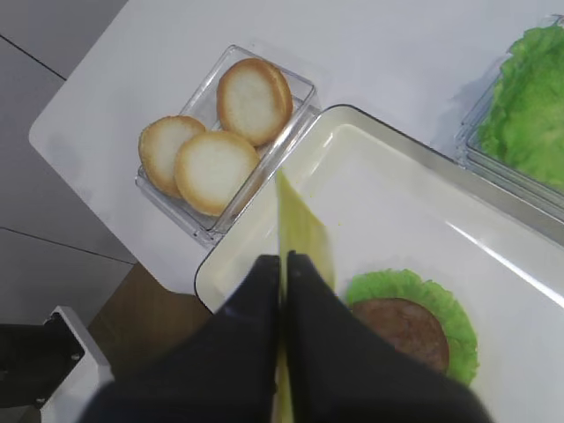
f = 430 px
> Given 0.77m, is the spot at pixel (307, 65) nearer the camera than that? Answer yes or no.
Yes
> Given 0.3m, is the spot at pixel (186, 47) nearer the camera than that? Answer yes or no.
No
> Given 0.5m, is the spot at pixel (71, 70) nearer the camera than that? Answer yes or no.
No
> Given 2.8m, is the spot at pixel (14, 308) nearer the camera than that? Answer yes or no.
Yes
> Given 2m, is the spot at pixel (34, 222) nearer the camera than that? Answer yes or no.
Yes
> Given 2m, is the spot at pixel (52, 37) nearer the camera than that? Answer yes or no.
Yes
